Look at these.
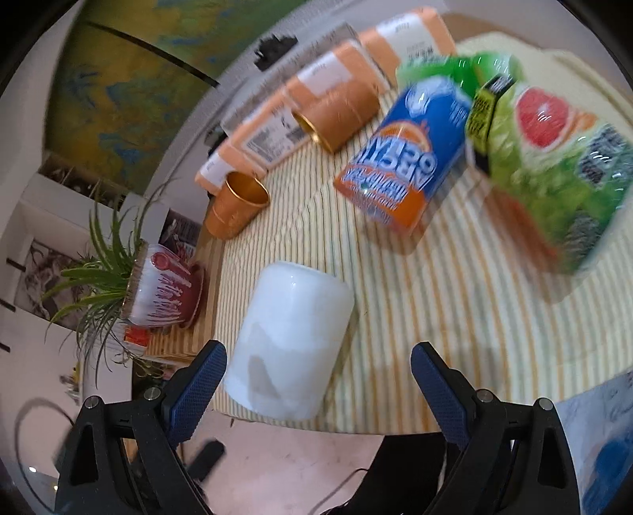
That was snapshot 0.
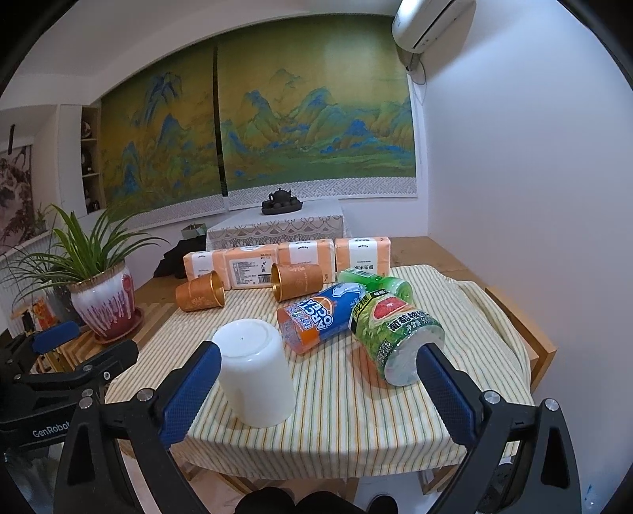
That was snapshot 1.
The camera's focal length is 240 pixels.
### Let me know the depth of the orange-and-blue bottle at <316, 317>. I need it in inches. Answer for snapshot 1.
approximately 12.1 inches

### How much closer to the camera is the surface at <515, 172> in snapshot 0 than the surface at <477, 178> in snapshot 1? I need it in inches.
35.9 inches

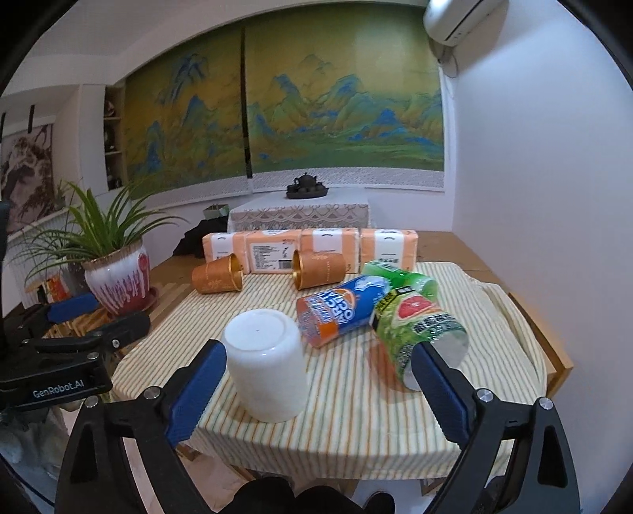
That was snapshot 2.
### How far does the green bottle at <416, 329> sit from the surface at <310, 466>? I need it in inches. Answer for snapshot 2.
approximately 6.8 inches

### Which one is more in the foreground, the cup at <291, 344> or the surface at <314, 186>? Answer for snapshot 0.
the cup at <291, 344>

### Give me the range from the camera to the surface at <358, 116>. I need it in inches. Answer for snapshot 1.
approximately 59.2 inches

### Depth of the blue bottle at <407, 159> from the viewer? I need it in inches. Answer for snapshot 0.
approximately 5.1 inches

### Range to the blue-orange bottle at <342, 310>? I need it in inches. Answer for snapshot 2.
approximately 11.6 inches

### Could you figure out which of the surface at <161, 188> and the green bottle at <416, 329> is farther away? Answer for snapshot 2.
the surface at <161, 188>

